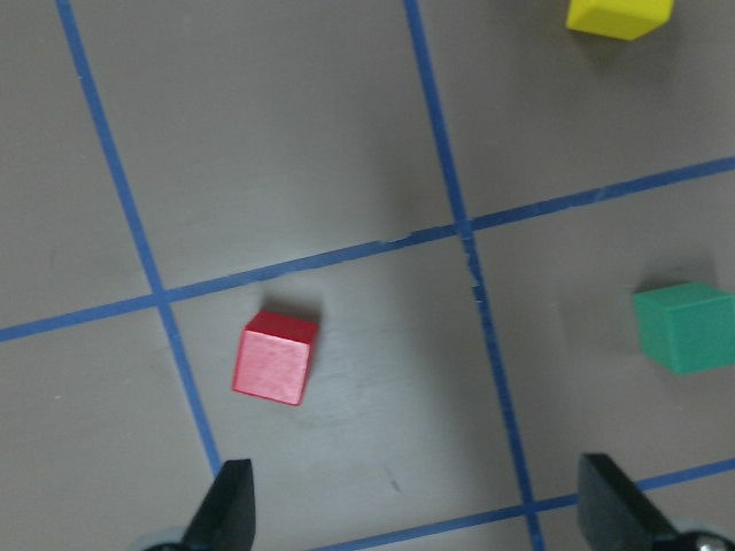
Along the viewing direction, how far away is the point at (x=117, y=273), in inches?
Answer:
16.1
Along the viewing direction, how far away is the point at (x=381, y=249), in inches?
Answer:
15.9
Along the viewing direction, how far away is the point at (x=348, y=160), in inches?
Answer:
15.5
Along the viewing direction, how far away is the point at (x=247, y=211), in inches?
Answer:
15.8
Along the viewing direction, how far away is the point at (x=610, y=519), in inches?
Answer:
4.9
